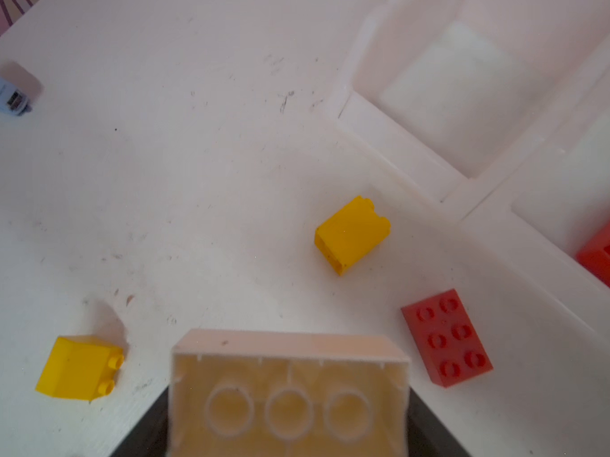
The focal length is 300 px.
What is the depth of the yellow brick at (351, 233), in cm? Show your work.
Actual size ≈ 3.2 cm
Edge pixels: (335, 214), (368, 252)
Size in the image = √((368 − 335)² + (252 − 214)²) = 50 px
Depth = focal length × actual size / size in the image = 300 × 3.2 / 50 = 19.2 cm
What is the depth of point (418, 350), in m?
0.199
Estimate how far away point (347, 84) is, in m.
0.212
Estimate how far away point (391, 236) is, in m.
0.227
